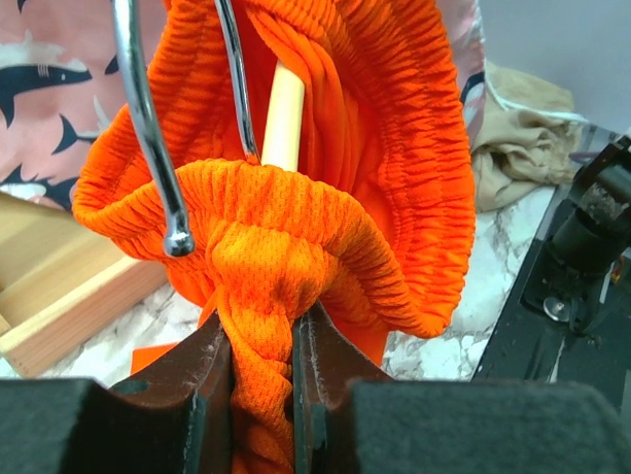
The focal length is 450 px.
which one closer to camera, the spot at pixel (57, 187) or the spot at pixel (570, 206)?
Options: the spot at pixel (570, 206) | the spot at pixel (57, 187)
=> the spot at pixel (57, 187)
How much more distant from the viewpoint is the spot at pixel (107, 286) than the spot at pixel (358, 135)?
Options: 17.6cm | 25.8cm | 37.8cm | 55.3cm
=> 17.6cm
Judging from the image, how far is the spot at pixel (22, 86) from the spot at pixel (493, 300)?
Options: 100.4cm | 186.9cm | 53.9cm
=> 53.9cm
